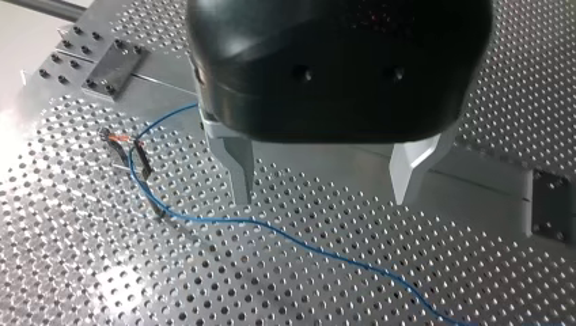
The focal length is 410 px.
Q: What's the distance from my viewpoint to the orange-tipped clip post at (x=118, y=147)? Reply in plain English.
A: The orange-tipped clip post at (x=118, y=147) sits 37.4 cm from the camera.
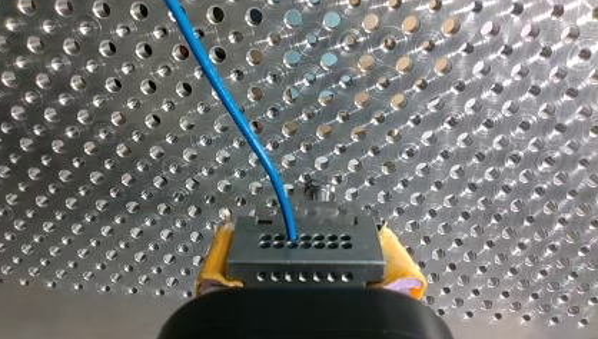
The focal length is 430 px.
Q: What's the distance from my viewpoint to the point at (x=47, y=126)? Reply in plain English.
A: The point at (x=47, y=126) sits 26.2 cm from the camera.
